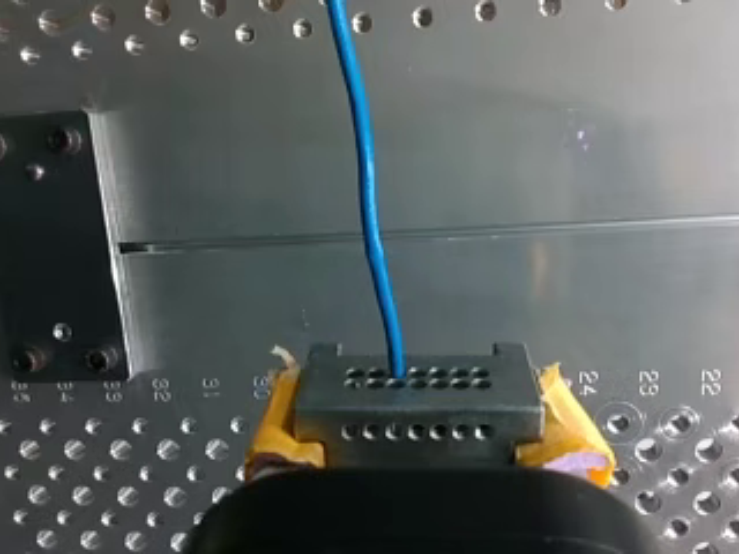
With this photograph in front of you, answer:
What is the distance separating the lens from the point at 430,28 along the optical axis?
8.93 inches

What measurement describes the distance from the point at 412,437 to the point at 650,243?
0.146 metres

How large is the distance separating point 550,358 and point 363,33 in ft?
0.416

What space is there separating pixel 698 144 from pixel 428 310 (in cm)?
10.3

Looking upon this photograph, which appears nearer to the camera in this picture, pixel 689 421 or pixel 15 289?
pixel 689 421

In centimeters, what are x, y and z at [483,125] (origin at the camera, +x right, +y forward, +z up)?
(3.8, 22.9, 5.0)

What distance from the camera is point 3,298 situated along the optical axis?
273 mm

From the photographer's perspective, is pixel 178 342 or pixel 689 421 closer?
pixel 689 421

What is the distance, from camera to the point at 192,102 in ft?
0.810

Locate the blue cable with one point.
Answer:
[368,197]

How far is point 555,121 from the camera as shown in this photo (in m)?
0.225

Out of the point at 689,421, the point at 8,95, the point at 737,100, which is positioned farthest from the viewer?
the point at 8,95

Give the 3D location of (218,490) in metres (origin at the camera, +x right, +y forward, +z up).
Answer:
(-0.059, 0.274, -0.084)

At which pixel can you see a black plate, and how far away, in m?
[51,243], 0.264 m

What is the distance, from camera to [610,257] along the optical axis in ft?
0.753

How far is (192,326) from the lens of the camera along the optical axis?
26.4 cm

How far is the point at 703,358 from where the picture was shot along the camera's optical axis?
230 mm

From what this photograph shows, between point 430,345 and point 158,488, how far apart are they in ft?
0.413

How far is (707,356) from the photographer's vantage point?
9.03 inches
